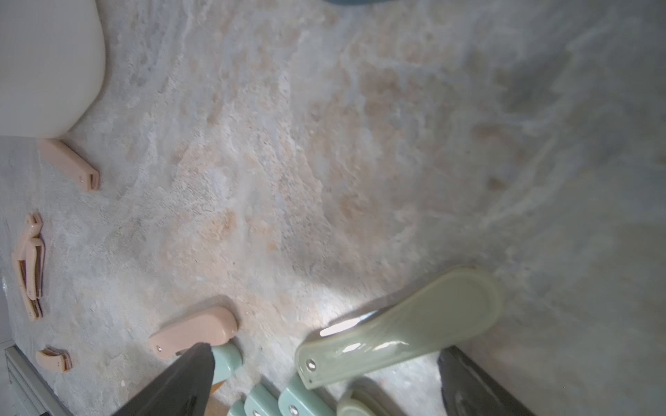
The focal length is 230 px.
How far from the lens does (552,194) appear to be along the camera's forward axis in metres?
0.076

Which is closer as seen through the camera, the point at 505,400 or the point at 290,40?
the point at 505,400

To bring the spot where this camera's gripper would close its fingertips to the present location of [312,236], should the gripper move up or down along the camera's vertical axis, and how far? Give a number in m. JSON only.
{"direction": "up", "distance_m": 0.042}

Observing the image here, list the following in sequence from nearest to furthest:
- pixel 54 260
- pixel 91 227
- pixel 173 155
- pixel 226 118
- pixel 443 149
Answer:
pixel 443 149 < pixel 226 118 < pixel 173 155 < pixel 91 227 < pixel 54 260

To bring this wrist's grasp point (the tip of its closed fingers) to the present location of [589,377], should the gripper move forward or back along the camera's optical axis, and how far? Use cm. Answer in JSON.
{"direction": "back", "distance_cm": 1.8}

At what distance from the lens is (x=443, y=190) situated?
0.090 meters

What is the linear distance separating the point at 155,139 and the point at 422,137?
0.593 ft

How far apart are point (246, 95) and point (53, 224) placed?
1.103ft

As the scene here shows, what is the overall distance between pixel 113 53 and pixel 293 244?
0.669 ft

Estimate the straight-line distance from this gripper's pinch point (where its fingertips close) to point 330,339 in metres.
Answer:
0.022

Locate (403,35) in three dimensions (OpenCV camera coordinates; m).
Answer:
(0.031, -0.065, 0.089)

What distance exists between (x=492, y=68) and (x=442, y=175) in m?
0.036

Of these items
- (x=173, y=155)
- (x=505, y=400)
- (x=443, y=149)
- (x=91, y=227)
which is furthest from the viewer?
(x=91, y=227)

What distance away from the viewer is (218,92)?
136mm

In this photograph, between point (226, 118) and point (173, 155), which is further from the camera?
point (173, 155)

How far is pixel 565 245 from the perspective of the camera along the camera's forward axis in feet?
0.249

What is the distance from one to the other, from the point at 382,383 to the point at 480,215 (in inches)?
3.29

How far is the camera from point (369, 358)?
10.7 centimetres

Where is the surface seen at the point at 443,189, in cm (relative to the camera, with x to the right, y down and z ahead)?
(4.6, -1.0, 9.0)

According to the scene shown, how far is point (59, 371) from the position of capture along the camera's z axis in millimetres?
350

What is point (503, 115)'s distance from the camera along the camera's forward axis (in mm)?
79

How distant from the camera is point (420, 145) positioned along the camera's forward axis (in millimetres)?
92

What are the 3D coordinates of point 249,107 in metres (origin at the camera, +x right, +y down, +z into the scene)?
(-0.041, -0.056, 0.127)

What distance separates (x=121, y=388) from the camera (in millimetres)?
255

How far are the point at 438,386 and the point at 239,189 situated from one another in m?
0.135

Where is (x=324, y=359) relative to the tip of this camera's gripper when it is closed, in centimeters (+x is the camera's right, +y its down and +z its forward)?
(0.0, 1.6, 2.4)

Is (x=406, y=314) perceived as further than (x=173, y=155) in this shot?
No
